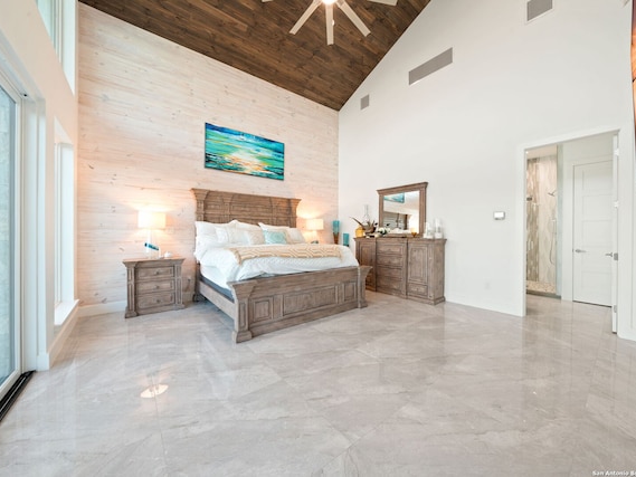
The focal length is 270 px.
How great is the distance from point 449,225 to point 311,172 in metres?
3.14

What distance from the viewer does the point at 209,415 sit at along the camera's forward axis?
1627 millimetres

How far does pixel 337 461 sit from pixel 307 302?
209 cm

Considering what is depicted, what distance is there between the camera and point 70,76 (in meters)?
3.41

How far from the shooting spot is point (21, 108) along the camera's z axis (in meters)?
2.18

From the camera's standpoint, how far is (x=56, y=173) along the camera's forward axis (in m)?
3.36

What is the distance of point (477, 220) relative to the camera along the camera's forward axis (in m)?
3.92

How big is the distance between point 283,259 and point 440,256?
2.61 m

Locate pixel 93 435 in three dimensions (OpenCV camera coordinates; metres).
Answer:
(-1.17, 1.03, 1.48)

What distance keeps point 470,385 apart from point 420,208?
3.27 meters

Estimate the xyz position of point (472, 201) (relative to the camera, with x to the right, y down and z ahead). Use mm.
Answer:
(2339, -558, 3976)

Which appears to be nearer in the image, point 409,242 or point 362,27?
point 362,27

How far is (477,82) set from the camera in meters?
3.91

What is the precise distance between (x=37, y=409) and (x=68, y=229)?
2473mm

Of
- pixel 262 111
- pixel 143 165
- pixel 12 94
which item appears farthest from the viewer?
pixel 262 111

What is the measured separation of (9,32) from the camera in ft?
5.53

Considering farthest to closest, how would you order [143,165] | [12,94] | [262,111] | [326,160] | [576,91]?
[326,160]
[262,111]
[143,165]
[576,91]
[12,94]

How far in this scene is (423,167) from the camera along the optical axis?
15.3 feet

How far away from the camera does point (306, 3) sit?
13.9 feet

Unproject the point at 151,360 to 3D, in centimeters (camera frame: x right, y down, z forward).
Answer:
(-140, 103, 237)

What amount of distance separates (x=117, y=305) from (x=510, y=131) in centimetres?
591

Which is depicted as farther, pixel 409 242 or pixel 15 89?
pixel 409 242

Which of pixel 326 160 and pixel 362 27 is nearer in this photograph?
pixel 362 27
